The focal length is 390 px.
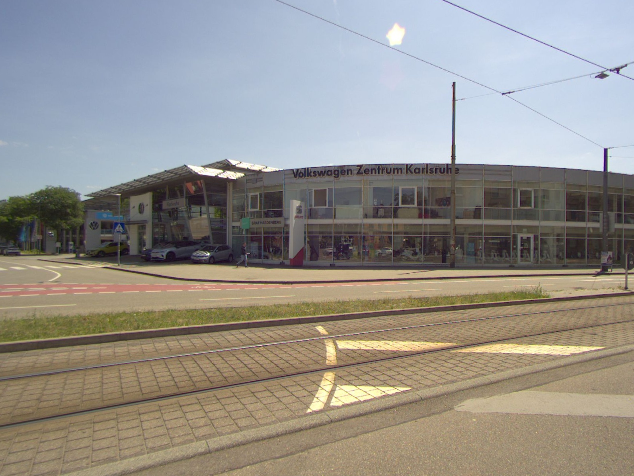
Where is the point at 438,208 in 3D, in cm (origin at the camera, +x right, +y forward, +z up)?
(968, 3098, 223)

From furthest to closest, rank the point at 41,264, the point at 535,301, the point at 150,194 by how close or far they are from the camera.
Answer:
the point at 150,194 → the point at 41,264 → the point at 535,301

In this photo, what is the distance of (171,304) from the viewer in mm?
9765

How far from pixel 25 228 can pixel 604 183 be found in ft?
287

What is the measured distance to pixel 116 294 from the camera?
11646 millimetres

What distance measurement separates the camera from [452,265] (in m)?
26.0

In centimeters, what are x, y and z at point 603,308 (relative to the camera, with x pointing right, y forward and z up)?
(651, 869, -155)

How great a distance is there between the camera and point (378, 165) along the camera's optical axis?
93.5ft

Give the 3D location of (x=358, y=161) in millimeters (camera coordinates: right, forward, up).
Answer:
(3102, 28903, 5420)

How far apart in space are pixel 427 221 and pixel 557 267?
8960mm

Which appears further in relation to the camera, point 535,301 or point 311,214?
point 311,214

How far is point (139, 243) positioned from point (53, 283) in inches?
1081

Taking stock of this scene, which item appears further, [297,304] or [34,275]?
[34,275]

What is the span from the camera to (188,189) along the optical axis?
44.7 meters

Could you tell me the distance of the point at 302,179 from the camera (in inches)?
1228

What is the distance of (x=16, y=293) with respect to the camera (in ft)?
38.8

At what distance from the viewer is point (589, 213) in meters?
32.1

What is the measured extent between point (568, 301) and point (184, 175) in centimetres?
3098

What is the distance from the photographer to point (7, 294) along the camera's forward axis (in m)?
11.4

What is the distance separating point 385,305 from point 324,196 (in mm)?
25801

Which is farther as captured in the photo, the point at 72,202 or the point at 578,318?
the point at 72,202

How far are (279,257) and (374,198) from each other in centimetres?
878

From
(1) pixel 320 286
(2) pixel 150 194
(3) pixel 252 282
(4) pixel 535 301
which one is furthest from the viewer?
(2) pixel 150 194
